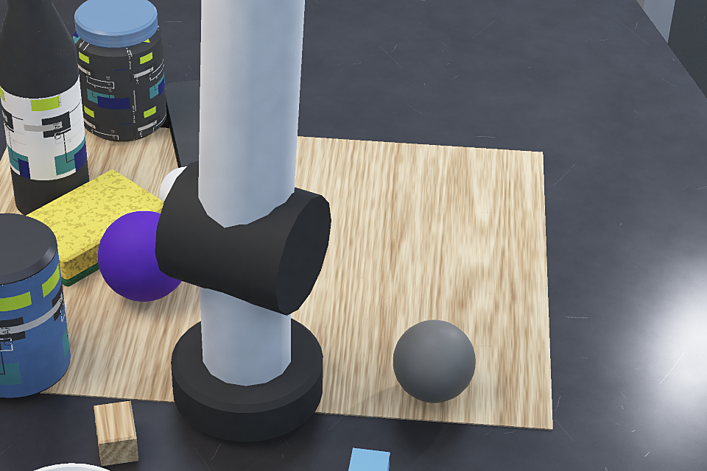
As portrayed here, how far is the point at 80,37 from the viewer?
124.9 centimetres

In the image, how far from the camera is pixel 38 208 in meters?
1.205

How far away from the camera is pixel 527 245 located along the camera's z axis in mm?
1203

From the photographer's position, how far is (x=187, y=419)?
103.6 centimetres

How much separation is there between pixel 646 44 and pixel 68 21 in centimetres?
54.5

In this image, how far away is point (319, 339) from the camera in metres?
1.111

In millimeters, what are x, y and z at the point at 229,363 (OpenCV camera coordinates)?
(-82, 84, 1012)

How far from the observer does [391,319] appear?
3.710 ft

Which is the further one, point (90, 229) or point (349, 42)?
point (349, 42)

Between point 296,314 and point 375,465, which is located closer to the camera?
point 375,465

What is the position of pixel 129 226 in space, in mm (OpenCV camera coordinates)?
(-160, -7, 1103)

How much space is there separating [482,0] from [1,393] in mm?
677

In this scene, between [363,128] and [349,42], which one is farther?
[349,42]

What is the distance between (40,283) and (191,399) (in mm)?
125

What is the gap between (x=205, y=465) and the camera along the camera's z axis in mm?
1013

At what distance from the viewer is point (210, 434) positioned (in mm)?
1027

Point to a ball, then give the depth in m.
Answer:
(134,258), 1.095 m

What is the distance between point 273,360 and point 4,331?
0.178 metres
